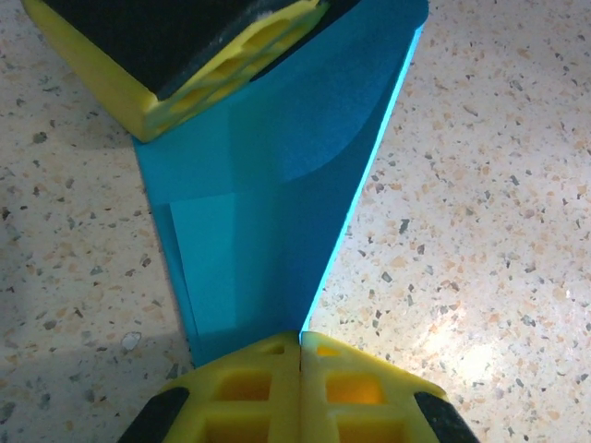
How far is the point at (64, 329) from me, looking through this camera? Answer: 9.0 centimeters
please estimate depth for the point at (550, 254) Answer: 12.4 centimeters
Of the two, the point at (190, 407) and the point at (310, 29), which is closest to the camera? Answer: The point at (190, 407)
Say the depth of the point at (571, 278). Answer: 12.3 centimeters
Can you tell how far the point at (577, 173) is from the camera? Answer: 13.5 centimeters
